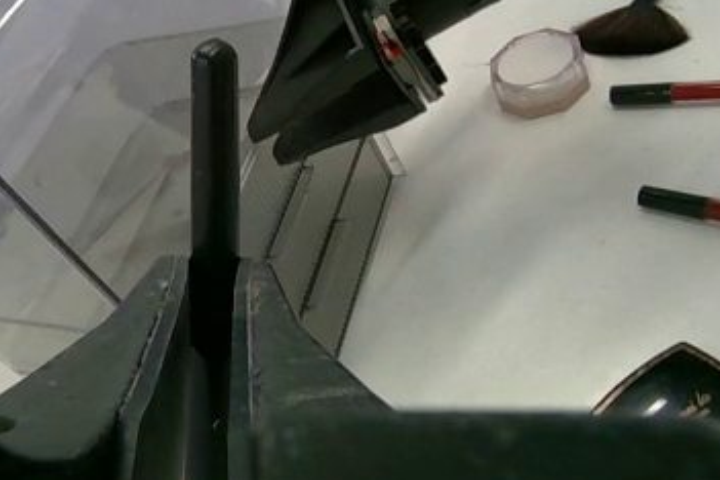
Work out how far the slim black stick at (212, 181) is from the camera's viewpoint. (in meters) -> 0.139 meters.
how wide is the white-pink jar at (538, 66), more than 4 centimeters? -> Yes.
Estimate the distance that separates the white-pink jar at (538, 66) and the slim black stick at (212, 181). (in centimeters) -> 48.9 centimeters.
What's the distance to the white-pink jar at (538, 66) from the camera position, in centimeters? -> 57.1 centimeters.
